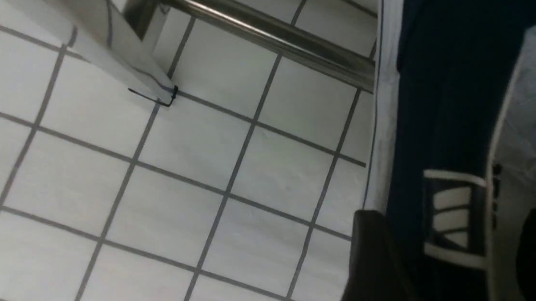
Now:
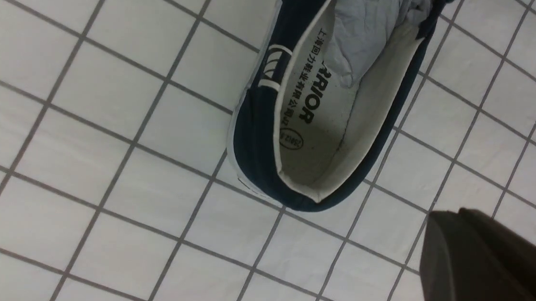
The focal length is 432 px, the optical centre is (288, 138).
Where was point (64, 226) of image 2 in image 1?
out of view
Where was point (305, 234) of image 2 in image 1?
out of view
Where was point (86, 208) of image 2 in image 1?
out of view
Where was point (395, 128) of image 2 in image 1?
out of view
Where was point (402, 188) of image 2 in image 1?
out of view
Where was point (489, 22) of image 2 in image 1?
out of view
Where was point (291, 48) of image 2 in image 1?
moved
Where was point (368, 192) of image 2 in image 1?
out of view
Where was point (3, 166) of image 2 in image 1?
out of view
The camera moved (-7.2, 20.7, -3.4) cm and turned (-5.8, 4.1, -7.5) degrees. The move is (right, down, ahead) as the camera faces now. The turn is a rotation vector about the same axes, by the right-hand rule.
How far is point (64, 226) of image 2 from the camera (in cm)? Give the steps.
Match in image 1: out of view, so can't triangulate
Estimated depth ≈ 23.6 cm
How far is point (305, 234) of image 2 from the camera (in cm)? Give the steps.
Match in image 1: out of view, so can't triangulate
Estimated depth ≈ 27.1 cm
